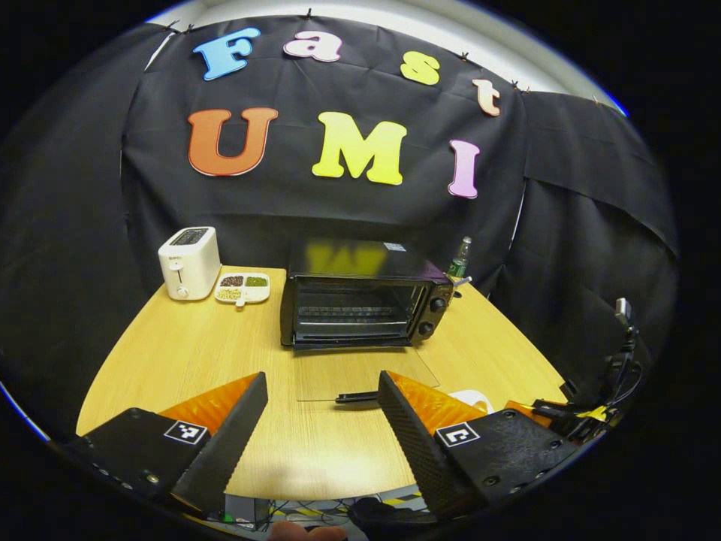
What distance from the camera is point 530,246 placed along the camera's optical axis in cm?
93.6

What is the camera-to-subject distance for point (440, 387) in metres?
0.41

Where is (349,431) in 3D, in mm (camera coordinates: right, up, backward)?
(-8, -284, -294)

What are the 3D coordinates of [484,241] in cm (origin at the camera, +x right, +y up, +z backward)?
(58.8, 15.5, -102.2)

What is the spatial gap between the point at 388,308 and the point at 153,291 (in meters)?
0.85

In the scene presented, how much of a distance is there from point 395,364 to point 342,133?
2.606 ft

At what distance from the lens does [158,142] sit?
459 mm

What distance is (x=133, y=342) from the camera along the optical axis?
300 mm

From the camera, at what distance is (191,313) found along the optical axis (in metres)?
0.45

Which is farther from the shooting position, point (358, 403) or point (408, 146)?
point (408, 146)

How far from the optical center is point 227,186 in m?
0.64

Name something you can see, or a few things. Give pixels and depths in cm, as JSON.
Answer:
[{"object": "counter", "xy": [191, 361], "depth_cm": 33.1}, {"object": "electric oven", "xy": [364, 305], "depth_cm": 53.4}]

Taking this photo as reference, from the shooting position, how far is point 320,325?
0.46 meters

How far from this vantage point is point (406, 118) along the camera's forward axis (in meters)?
0.72

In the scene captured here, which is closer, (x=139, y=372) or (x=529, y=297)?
(x=139, y=372)

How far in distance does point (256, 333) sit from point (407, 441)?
1.471ft

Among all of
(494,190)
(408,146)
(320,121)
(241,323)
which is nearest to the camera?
(241,323)

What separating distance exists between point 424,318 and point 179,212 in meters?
0.81
